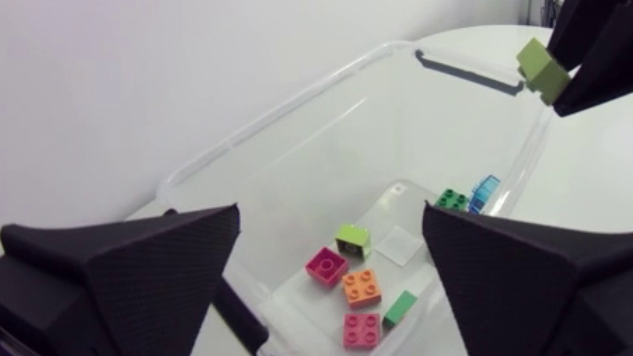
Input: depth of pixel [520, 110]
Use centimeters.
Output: 24.3 cm
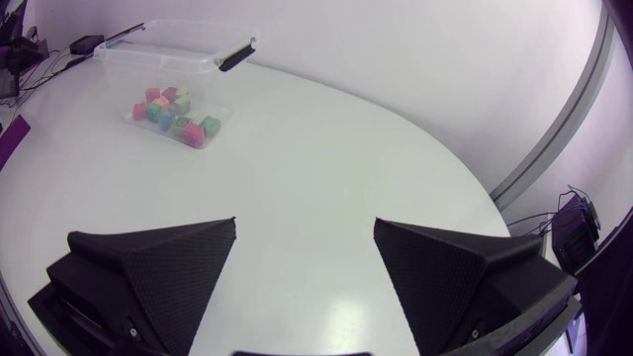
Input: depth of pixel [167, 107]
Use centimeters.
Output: 30.0 cm
